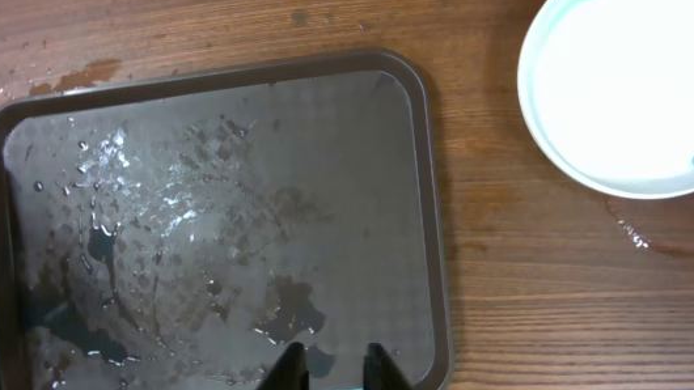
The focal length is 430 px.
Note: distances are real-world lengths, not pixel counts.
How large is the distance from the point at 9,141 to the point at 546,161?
0.483 metres

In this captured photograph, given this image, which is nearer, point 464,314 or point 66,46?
point 464,314

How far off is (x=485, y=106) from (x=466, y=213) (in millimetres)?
91

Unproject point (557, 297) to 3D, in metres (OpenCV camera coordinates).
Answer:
(0.171, 0.084, 0.347)

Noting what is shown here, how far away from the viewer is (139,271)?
37.5cm

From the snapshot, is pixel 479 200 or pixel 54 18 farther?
pixel 54 18

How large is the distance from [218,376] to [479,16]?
15.07 inches

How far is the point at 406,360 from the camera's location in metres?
0.352

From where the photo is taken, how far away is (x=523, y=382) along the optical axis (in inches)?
13.62

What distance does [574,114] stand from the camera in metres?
0.347

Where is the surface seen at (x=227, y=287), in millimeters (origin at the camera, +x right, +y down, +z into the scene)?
(-105, 81, 368)

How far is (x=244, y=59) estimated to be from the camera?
377mm

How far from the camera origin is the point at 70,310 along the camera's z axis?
37.9 cm

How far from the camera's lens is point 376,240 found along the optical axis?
14.13 inches

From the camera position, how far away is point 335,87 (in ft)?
1.200

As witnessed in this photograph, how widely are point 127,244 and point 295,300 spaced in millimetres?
161

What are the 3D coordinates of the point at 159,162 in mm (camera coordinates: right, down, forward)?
(-169, -29, 377)

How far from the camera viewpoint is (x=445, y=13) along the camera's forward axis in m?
0.364

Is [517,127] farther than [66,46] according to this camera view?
No

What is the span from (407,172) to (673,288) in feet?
0.753

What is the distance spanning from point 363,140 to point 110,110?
23.2cm
